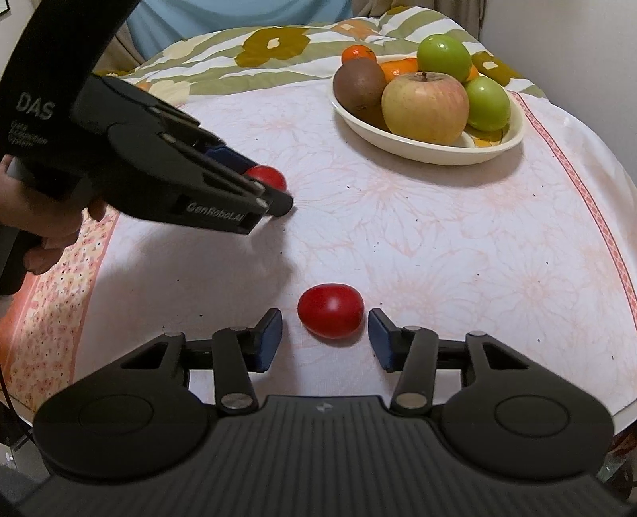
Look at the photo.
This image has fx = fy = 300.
1. A tight bounding box around the red tomato at (330, 309) must grow to also include the green apple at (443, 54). Which side edge has to be pushed outward, the right or left one?
right
2. If a text caption were centered exactly between the green apple and the red tomato at (330, 309), on which side of the caption would the red tomato at (330, 309) be: right or left?
left
3. If you swept your eyes up from the bottom edge of the picture, which of the green apple or the red tomato at (330, 309) would you come to first?
the red tomato
4. If the lens is focused on the red tomato at (330, 309), should I tell the photographer to turn the focus nearer or farther to sharpen the green apple?
farther
5. If a cord tied at the lens exactly reached the red tomato at (330, 309), would it be too short for the brown kiwi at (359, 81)?
yes
